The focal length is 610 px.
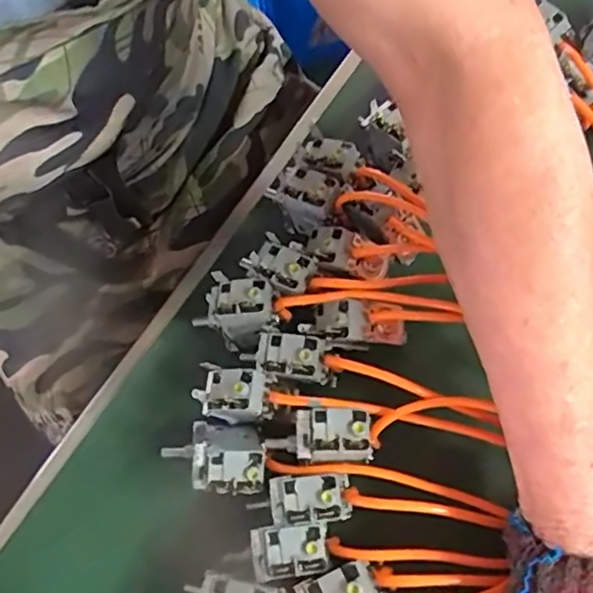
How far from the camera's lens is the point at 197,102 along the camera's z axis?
1.562 ft

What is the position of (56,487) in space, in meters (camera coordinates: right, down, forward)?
(-0.148, 0.118, 0.378)

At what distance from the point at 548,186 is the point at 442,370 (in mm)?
170

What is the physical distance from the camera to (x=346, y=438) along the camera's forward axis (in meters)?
0.308

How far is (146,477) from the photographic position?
37.3cm

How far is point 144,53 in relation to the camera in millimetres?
342

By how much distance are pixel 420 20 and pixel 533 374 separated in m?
0.151

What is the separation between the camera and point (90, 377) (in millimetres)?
467

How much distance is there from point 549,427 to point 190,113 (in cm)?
34.8

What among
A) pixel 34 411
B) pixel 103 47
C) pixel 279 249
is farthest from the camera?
pixel 34 411

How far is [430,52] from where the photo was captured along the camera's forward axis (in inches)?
9.84

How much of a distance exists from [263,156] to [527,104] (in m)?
0.296

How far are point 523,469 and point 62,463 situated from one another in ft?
0.895

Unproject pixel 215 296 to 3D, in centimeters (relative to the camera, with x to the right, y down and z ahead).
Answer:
(-4.7, 0.0, 35.5)

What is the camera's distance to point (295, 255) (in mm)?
354

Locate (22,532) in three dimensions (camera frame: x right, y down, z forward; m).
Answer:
(-0.163, 0.140, 0.365)

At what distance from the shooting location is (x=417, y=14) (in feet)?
0.779

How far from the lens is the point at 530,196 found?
242 mm

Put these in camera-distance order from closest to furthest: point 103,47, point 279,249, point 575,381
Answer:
1. point 575,381
2. point 103,47
3. point 279,249

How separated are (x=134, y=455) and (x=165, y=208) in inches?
7.80

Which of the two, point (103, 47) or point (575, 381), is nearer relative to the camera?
point (575, 381)

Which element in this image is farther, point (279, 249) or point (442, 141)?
point (279, 249)

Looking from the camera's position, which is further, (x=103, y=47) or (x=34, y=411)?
(x=34, y=411)
